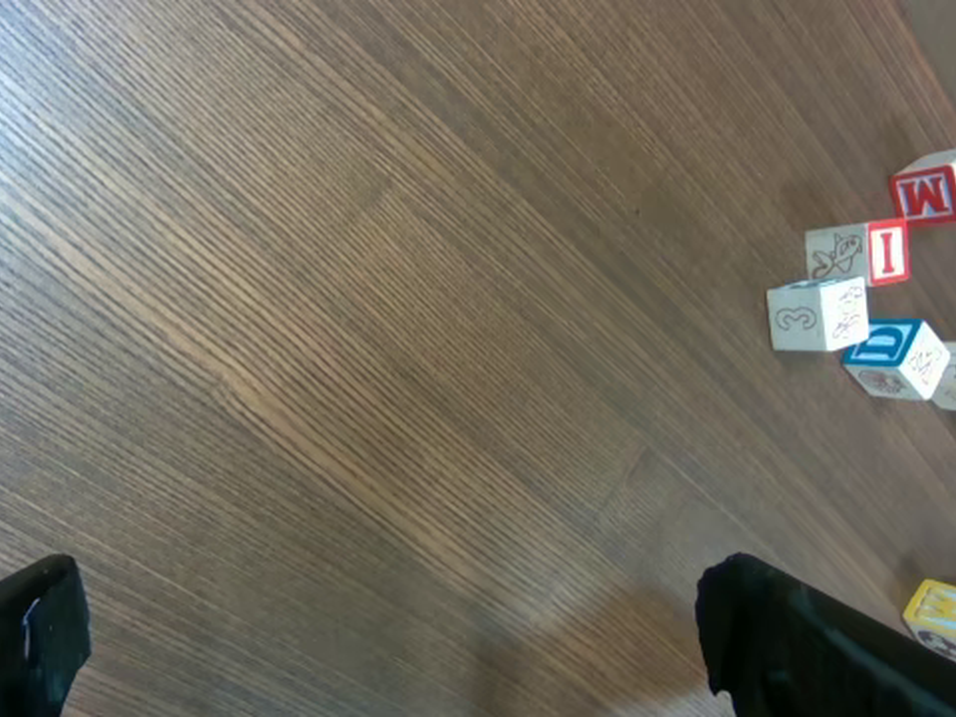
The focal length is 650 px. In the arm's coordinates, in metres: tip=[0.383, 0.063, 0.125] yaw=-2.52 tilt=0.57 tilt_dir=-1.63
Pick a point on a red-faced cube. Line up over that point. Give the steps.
Red-faced cube: at (945, 188)
Where the gripper would land: (250, 447)
Offset right in the image ≈ 0.344 m
Offset up in the image ≈ 0.120 m
Image right, in the arm's axes = (cos(yaw), sin(yaw)) = (cos(-2.52), sin(-2.52)) = (-0.813, -0.582)
Image up, in the arm's axes = (-sin(yaw), cos(yaw)) = (0.582, -0.813)
Move = offset right × image right + offset up × image up = 0.344 × (-0.813, -0.582) + 0.120 × (0.582, -0.813) = (-0.210, -0.298) m
New position = tip + move = (0.383, 0.063) + (-0.210, -0.298) = (0.173, -0.235) m
Length of the move = √((-0.210)² + (-0.298)²) = 0.365 m
Lined up before the move (within 0.02 m)? 0.365 ≥ 0.02, so no
